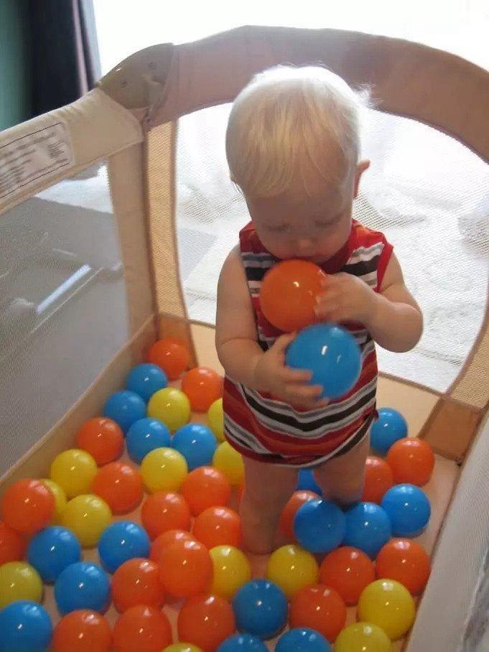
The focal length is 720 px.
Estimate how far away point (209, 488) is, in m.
1.067
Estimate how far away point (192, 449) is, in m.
1.146
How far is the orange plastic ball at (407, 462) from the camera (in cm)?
110.2
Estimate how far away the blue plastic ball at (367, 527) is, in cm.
99.6
